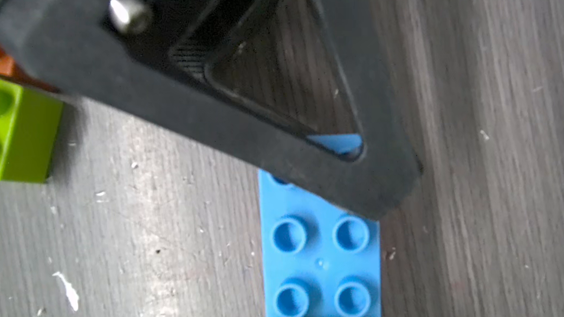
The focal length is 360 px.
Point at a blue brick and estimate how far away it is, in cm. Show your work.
Location: (321, 247)
Edge pixels: (262, 246), (379, 245)
Span in pixels = √((379 − 262)² + (246 − 245)²) = 117 px
Real span ≈ 3.2 cm
Depth = focal length × real span ÷ span in pixels = 360 × 3.2 ÷ 117 = 9.8 cm
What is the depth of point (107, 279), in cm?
14.3
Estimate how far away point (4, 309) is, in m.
0.15
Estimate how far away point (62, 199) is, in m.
0.14
